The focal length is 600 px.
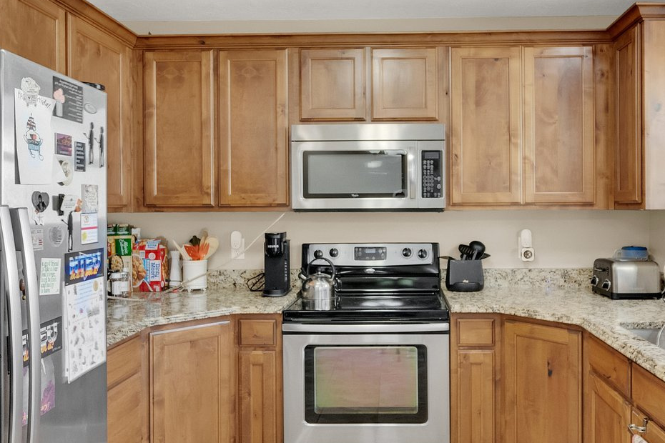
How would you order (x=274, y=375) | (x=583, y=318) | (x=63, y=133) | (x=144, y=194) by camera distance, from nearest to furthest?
(x=63, y=133) < (x=583, y=318) < (x=274, y=375) < (x=144, y=194)

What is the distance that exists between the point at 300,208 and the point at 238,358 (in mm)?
837

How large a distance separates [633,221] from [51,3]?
3.14 metres

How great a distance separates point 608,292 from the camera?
2882 millimetres

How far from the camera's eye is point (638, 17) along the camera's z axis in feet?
8.70

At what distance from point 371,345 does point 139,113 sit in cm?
178

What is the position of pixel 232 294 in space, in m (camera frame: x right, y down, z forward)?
(-0.53, 0.40, 3.33)

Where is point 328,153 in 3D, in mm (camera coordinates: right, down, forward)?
(-4, -357, 3178)

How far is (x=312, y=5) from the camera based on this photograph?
3.16 m

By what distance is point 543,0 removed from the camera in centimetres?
300

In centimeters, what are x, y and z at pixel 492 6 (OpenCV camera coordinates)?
(85, -113, 311)

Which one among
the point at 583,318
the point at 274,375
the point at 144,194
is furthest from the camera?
the point at 144,194

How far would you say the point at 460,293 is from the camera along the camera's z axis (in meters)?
3.16

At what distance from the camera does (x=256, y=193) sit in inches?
130

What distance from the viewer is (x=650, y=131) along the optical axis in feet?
8.66

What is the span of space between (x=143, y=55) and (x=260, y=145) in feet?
2.64

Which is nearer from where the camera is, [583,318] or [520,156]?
[583,318]

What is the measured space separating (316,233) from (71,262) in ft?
6.37

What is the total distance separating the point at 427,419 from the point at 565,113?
174 centimetres

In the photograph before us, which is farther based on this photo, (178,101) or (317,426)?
(178,101)

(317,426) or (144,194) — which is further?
(144,194)

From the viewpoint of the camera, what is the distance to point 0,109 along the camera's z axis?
1.43 m

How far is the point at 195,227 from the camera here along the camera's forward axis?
3609mm
